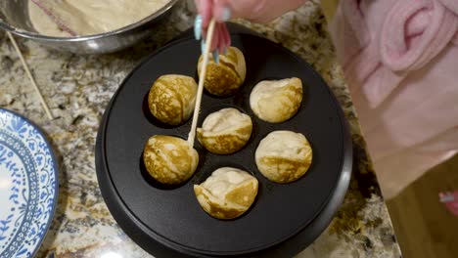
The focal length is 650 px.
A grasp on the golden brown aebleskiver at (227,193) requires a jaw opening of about 0.056 m.
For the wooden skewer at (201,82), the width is 0.004 m.
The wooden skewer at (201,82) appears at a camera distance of 0.582 m.
